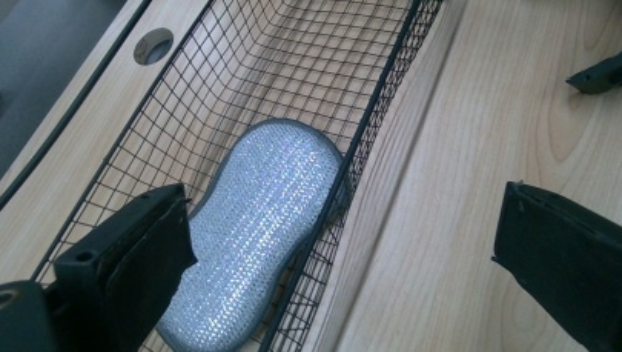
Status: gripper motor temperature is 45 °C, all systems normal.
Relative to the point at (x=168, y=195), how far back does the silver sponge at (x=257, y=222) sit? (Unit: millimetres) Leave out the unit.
143
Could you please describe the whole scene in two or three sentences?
A silvery, textured pad with a dark edge and a narrower middle lies in a black wire mesh basket. The basket rests on a light surface with a wood-grain pattern, which has a round hole in it near the upper left. Dark gripper parts reach in from the left and right sides of the view.
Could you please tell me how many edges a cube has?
A cube has twelve edges.
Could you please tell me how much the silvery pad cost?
Sorry, the photo can't show that.
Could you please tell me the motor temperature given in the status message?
It is 45 °C.
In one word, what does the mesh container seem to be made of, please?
Metal
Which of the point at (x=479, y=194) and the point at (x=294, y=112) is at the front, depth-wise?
point at (x=479, y=194)
